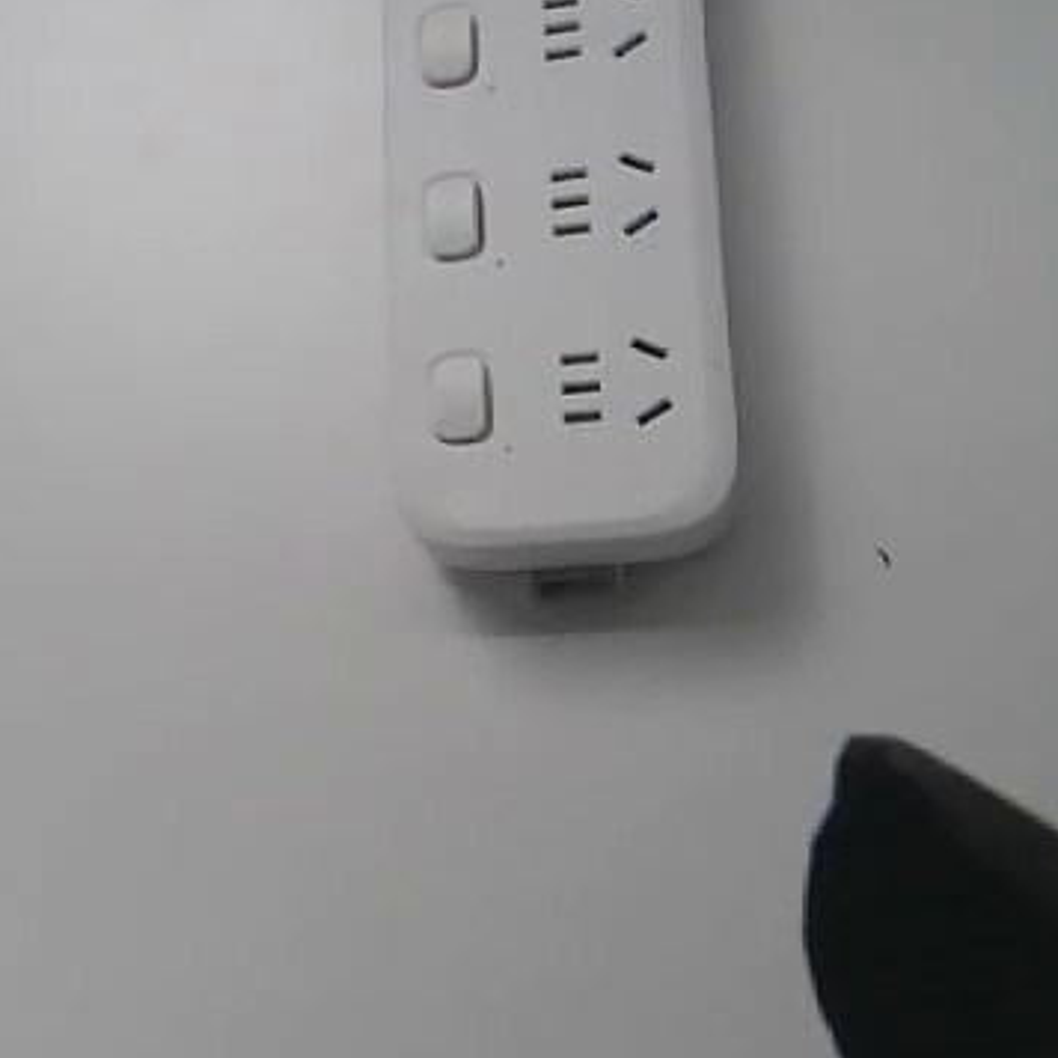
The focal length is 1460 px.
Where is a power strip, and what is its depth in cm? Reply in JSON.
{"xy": [560, 319], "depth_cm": 30.6}
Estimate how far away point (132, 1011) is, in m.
0.329
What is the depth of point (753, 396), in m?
0.321
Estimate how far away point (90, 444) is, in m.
0.365
